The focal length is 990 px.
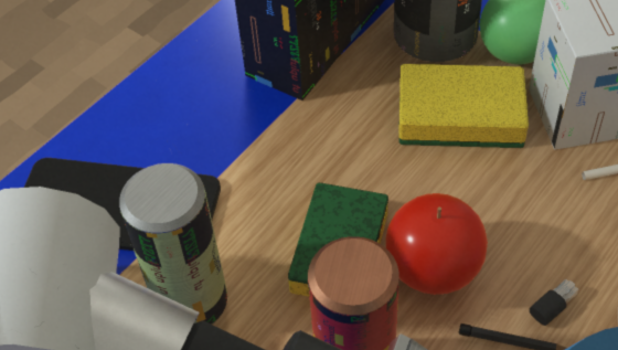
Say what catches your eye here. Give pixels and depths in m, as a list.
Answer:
- plug (553, 303): 0.693 m
- box (596, 64): 0.715 m

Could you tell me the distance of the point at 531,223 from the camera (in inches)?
29.48

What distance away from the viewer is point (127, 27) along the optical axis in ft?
7.247

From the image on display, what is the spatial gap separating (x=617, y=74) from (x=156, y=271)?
36.4cm

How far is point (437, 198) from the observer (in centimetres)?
69.1

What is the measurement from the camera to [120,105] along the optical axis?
841 mm

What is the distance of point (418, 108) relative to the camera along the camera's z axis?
786 millimetres

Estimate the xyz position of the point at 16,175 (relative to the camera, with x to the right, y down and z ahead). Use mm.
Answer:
(-235, 0, 801)

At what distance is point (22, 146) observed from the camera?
6.609 feet

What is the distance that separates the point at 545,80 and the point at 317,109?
0.616ft

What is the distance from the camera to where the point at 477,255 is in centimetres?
67.8

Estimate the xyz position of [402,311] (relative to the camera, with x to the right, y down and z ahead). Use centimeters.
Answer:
(6.7, 9.8, 70.9)

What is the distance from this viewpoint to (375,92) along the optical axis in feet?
2.744
